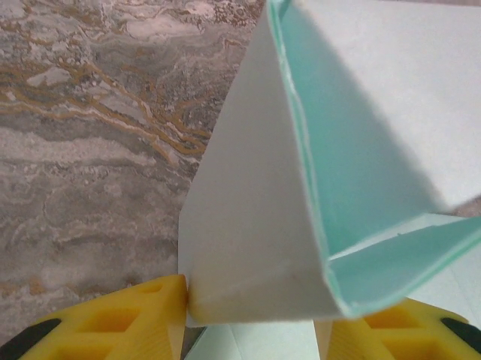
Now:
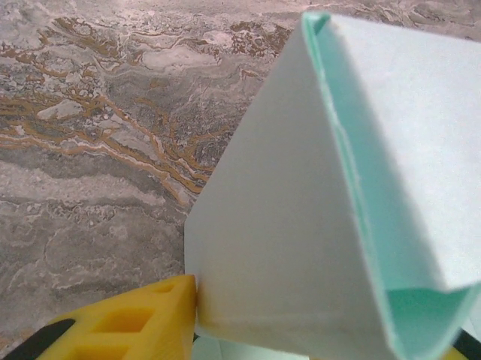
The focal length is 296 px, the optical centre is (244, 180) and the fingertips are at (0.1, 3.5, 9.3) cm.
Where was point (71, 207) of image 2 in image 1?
[66, 167]
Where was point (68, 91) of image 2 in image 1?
[55, 59]
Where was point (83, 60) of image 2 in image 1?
[68, 29]
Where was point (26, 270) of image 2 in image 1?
[27, 224]
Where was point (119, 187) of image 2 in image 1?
[111, 149]
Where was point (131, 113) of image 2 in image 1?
[119, 80]
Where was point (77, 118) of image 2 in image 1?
[66, 85]
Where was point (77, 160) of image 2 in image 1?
[69, 124]
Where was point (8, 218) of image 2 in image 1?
[6, 178]
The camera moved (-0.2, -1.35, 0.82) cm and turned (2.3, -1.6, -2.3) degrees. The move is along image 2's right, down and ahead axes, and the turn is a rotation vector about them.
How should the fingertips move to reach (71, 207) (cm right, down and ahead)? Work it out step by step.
Match in image 1: (66, 167)
Lens distortion: small
With the camera's turn undone = (66, 167) rotated by (-2.3, 1.6, 2.3) degrees = (78, 172)
Shift in y = 172 - 207 = -35 px
Pixels from centre = 172 - 180 = -8 px
Depth = (focal length * move down - pixels from centre * move ahead) / shift = (296 * (-1.35) - (-8) * 0.82) / (-35) = (-399.6 - (-6.56)) / (-35) = -393.04 / (-35) = 11.2 cm
Right of the camera = (x - centre x) * depth / focal length = (71 - 244) * 11.2 / 296 = -6.5 cm
Down from the camera = (y - centre y) * depth / focal length = (207 - 180) * 11.2 / 296 = 1.0 cm
Offset = (right, down, depth) - fingertips = (-6.5, 1.0, 11.2) - (0.1, 3.5, 9.3) = (-6.6, -2.5, 1.9) cm
Would the fingertips close on that exact spot? no
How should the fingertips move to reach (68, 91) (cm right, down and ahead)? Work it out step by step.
Match in image 1: (55, 59)
Lens distortion: small
With the camera's turn undone = (55, 59) rotated by (-2.3, 1.6, 2.3) degrees = (74, 68)
Shift in y = 68 - 91 = -23 px
Pixels from centre = 68 - 180 = -112 px
Depth = (focal length * move down - pixels from centre * move ahead) / shift = (296 * (-1.35) - (-112) * 0.82) / (-23) = (-399.6 - (-91.84)) / (-23) = -307.76 / (-23) = 13.4 cm
Right of the camera ~ -8.1 cm
Down from the camera ~ -4.1 cm
Offset = (right, down, depth) - fingertips = (-8.1, -4.1, 13.4) - (0.1, 3.5, 9.3) = (-8.2, -7.6, 4.1) cm
Would the fingertips close on that exact spot? no
